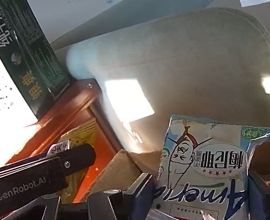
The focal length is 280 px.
Q: Does the pale blue snack packet located at (206, 178) lie farther from the camera than the spot at (37, 74)?
A: No
Q: The spot at (192, 135) — depth? Report lengths in mm. Digits only.
A: 136
Q: The spot at (71, 48) is how far from the camera? Report lengths in mm. Digits only.
A: 500
Q: How much further from the camera does the spot at (0, 116) appear to be than the spot at (203, 48)? Report lengths in mm. Digits only.
A: 151
Q: What's the depth of the spot at (38, 103) in this frame? Report lengths in mm. Digits only.
A: 430
Q: i need the depth for the spot at (262, 159)
Report lengths in mm. Digits only.
A: 325
